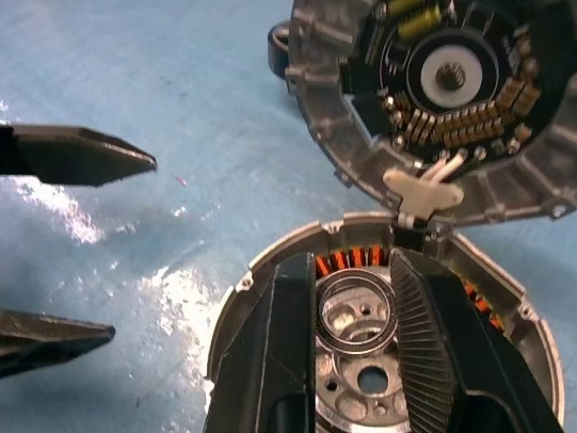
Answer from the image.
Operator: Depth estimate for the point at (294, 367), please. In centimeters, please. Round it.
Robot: 7 cm.
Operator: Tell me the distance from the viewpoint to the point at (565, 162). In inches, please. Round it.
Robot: 4 in.
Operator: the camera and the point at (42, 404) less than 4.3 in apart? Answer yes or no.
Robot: No.
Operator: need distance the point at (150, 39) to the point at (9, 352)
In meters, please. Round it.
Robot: 0.26 m.
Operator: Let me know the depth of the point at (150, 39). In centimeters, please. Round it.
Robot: 32 cm.
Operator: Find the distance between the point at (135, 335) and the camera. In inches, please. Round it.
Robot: 7 in.
